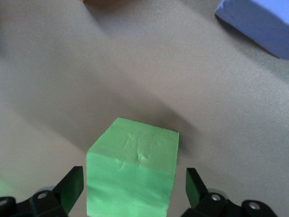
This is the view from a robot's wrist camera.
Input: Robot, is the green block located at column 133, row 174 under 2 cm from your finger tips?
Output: Nope
